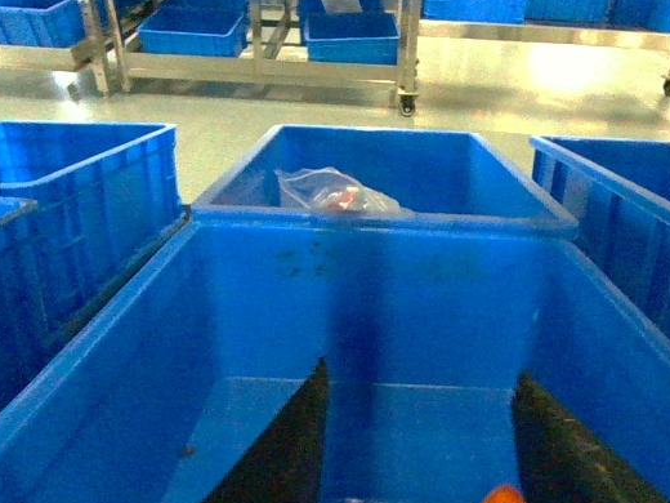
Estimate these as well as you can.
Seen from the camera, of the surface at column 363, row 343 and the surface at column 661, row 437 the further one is the surface at column 363, row 343.
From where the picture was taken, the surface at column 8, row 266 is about forty-five centimetres away.
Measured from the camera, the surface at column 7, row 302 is forty-five centimetres away.
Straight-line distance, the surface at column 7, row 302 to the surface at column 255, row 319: twenty-one centimetres.
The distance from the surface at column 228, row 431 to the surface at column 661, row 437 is thirty-one centimetres.
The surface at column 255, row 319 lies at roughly forty-seven centimetres from the camera.
